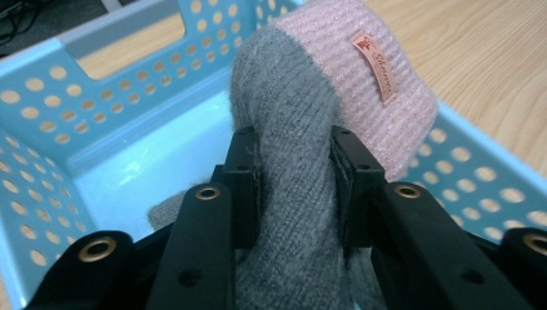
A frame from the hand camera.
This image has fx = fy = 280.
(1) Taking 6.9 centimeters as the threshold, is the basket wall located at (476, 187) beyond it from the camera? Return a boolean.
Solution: true
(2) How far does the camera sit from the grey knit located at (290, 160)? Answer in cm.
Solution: 8.9 centimeters
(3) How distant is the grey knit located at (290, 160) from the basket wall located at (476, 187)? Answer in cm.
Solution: 12.6 centimeters
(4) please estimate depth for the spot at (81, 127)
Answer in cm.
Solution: 21.3 centimeters
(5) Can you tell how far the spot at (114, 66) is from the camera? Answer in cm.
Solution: 27.4 centimeters
